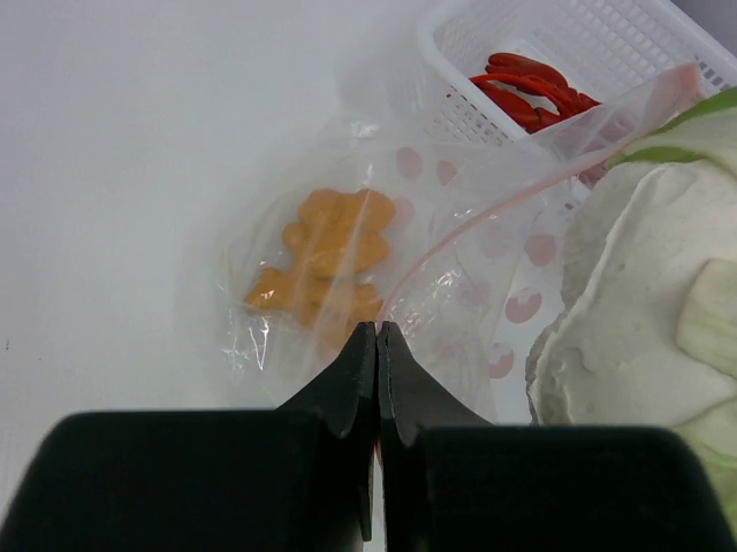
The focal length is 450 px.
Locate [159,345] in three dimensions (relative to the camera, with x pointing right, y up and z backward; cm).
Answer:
(-14.7, -4.7, -30.5)

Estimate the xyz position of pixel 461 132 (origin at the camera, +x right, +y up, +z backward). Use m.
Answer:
(0.073, 0.122, -0.378)

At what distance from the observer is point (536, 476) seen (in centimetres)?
3.1

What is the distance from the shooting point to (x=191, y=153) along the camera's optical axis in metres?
0.358

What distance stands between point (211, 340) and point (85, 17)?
0.299 meters

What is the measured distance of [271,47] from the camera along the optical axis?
1.356 ft

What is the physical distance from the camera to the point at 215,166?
360mm

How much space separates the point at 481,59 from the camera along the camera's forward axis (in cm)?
45.5

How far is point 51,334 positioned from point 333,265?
19.5 centimetres

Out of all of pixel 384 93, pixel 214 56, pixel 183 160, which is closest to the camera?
pixel 183 160

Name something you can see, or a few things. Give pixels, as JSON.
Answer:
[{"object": "clear zip-top bag", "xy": [461, 230]}]

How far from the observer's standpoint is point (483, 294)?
398 mm

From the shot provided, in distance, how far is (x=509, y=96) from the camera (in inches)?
16.75

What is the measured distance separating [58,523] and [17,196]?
372 mm

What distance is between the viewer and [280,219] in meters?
0.359

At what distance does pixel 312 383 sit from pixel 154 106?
0.355 meters

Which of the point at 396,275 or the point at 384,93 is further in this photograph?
the point at 384,93

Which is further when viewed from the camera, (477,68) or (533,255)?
(477,68)
